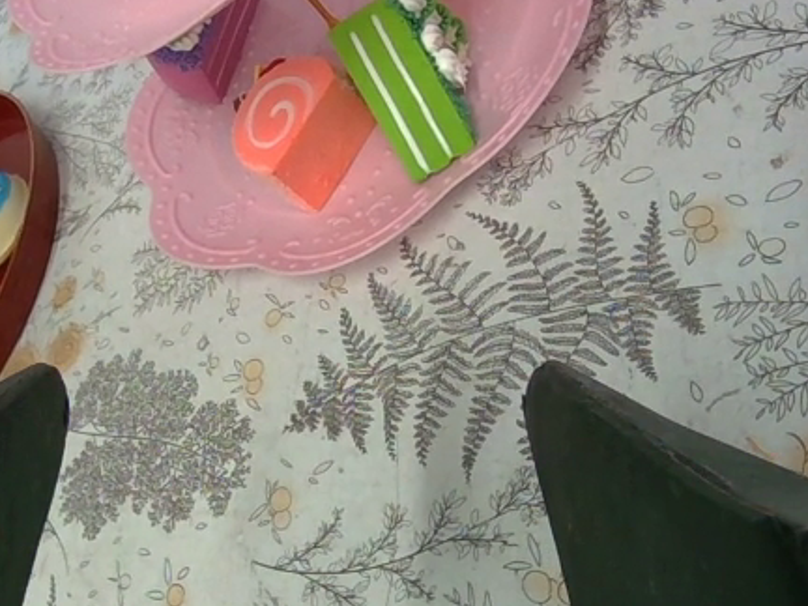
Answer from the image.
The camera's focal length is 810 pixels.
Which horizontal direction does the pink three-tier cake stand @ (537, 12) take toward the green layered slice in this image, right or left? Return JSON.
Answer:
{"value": "left"}
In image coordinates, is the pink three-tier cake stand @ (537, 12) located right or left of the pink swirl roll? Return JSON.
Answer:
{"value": "right"}
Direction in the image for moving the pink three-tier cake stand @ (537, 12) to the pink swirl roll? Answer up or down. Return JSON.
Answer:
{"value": "down"}
